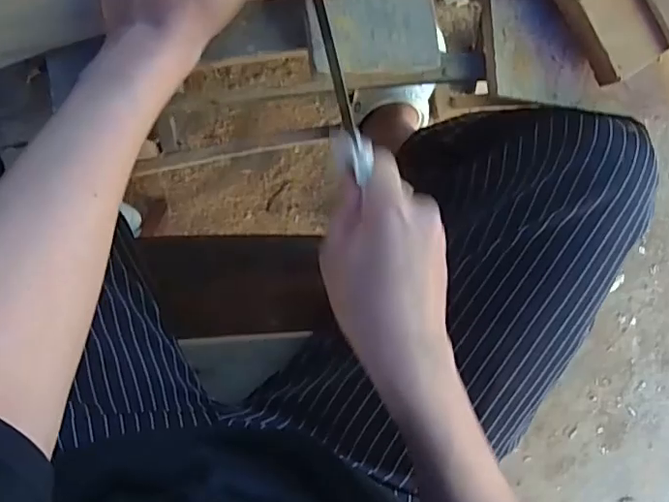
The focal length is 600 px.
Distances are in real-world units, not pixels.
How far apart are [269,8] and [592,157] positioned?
24.7cm

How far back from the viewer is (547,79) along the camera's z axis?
41.7 cm

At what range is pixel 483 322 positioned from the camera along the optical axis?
1.337 feet

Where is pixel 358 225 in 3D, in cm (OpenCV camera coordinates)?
(1.2, -1.3, 31.2)

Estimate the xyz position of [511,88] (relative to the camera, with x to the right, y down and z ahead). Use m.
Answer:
(0.129, -0.121, 0.412)

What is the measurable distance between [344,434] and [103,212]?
27.7 centimetres

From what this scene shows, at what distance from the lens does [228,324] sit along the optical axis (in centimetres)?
59.8

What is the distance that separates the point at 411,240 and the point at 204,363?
29.6cm

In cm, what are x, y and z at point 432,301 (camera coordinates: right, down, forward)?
(5.1, 2.6, 31.0)

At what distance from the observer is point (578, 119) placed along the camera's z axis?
0.42 meters

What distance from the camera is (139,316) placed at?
1.454 ft

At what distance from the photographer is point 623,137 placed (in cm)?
40.9

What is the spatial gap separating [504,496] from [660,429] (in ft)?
4.11

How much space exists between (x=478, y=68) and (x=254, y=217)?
0.65 metres

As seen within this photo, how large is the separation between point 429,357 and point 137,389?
0.24m

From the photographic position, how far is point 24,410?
0.17 m

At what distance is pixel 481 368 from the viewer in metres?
0.41

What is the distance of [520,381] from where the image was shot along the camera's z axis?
16.24 inches
